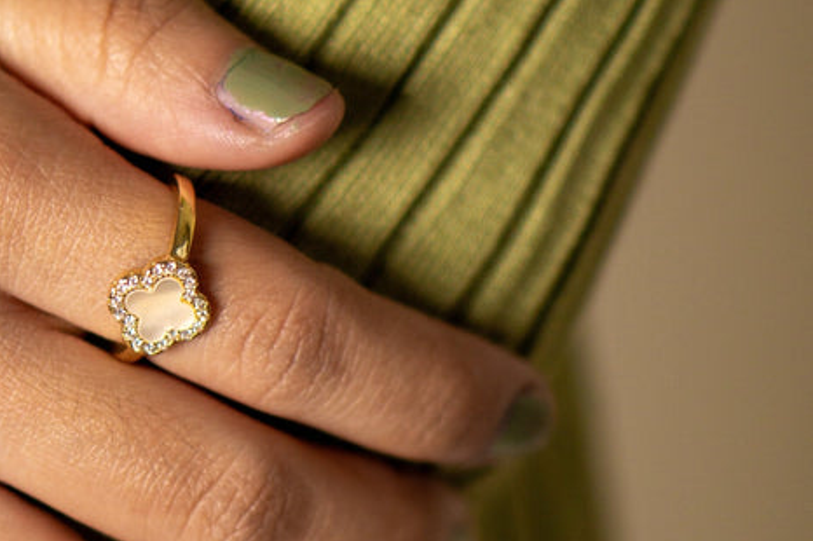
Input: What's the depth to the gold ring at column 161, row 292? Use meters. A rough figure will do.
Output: 0.25 m.
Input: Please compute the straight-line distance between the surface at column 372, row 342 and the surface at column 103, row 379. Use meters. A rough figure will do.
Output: 0.03 m.
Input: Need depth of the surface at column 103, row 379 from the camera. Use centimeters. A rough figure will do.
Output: 26 cm.
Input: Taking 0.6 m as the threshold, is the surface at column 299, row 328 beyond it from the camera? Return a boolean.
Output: False
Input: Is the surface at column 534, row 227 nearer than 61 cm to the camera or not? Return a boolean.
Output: True
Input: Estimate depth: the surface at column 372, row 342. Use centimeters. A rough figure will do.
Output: 26 cm.
